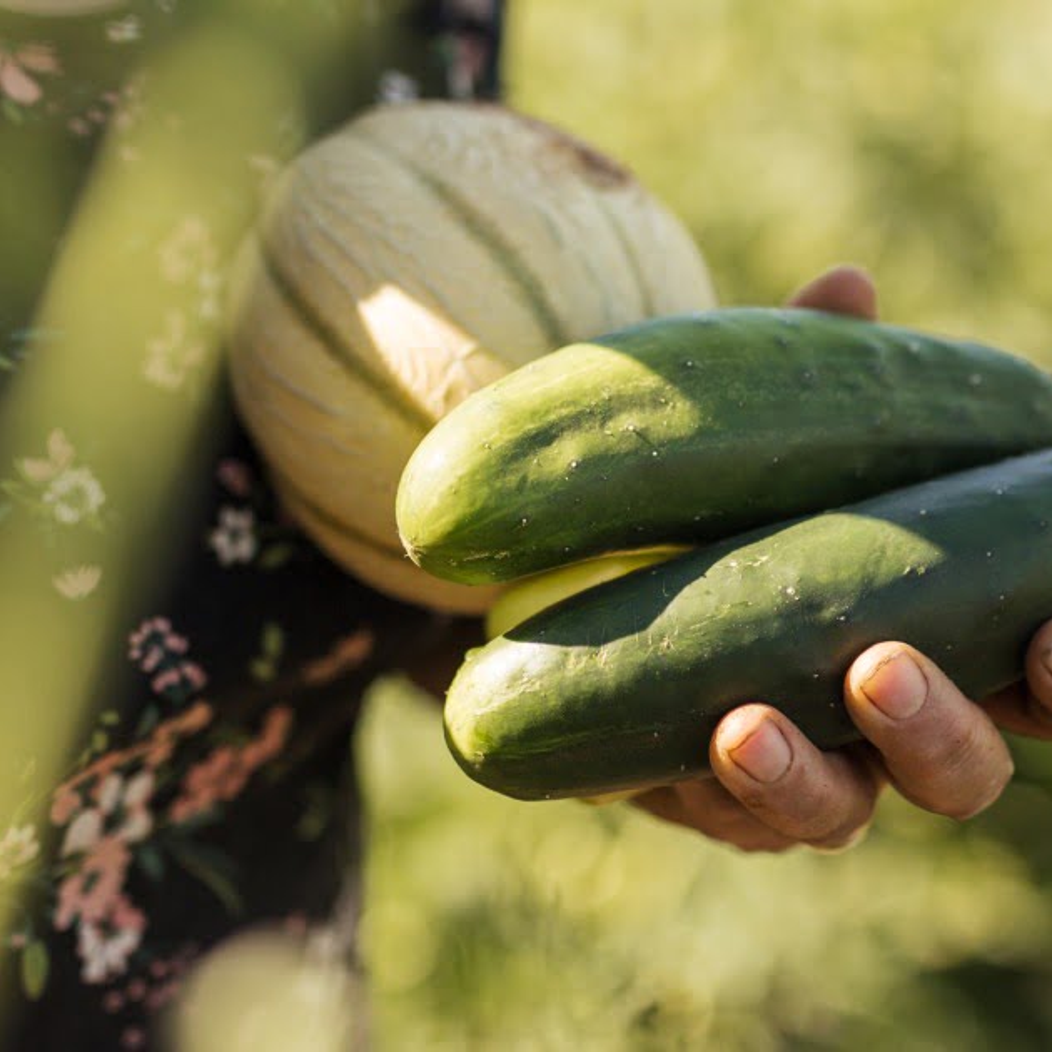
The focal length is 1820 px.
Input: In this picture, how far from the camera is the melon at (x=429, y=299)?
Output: Depth: 41.3 centimeters.
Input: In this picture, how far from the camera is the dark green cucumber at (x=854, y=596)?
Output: Depth: 38.3 centimeters.
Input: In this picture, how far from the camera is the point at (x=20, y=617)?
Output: Depth: 38.3 centimeters.
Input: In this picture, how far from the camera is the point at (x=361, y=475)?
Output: Depth: 41.5 centimeters.
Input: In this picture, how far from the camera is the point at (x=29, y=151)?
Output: Depth: 39.7 centimeters.
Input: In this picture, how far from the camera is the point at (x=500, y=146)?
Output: Depth: 44.1 centimeters.
